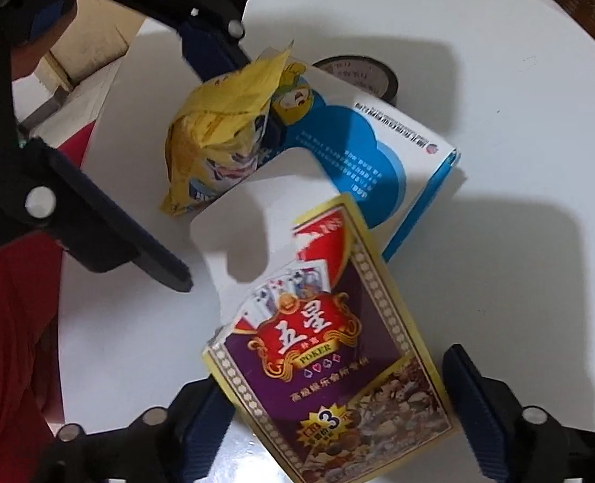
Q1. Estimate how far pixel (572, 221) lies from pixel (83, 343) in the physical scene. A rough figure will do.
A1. roughly 270 mm

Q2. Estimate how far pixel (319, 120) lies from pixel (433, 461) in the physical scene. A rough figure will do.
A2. roughly 144 mm

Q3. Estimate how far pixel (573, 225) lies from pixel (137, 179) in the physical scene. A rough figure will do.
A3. roughly 247 mm

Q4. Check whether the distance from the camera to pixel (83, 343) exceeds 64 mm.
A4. yes

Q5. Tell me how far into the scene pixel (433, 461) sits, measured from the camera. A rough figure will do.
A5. roughly 98 mm

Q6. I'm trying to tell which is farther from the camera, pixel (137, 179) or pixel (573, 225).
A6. pixel (137, 179)

